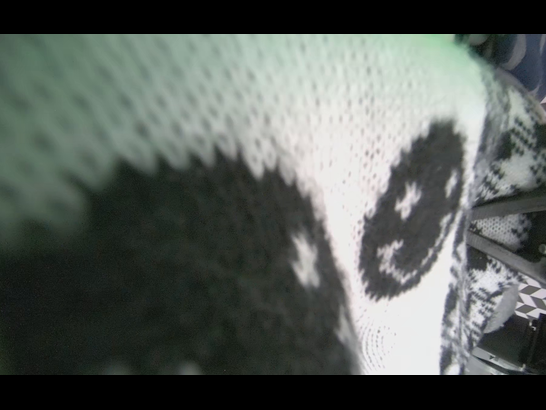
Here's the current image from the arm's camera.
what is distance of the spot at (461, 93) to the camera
Approximately 8 cm.
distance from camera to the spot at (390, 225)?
Approximately 8 cm.
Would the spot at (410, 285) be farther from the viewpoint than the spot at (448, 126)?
Yes.
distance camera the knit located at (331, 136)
Approximately 6 cm.
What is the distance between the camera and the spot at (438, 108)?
Approximately 7 cm.
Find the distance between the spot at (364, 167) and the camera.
Approximately 7 cm.
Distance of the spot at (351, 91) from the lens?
Approximately 6 cm.
